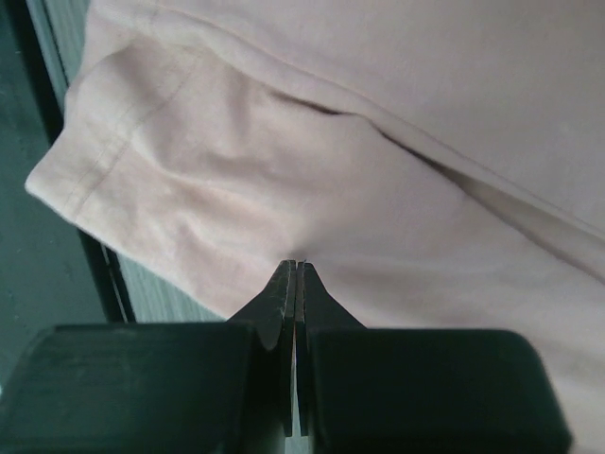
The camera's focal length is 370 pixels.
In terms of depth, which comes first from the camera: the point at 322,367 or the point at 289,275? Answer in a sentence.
Looking at the point at 322,367 and the point at 289,275, what sits nearer the lens is the point at 322,367.
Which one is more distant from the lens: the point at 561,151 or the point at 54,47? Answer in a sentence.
Between the point at 561,151 and the point at 54,47, the one lying at greater depth is the point at 54,47.
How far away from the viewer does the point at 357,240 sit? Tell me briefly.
The depth at the point at 357,240 is 15 centimeters.
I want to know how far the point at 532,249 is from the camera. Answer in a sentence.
In camera coordinates, the point at 532,249 has a depth of 15 centimeters.
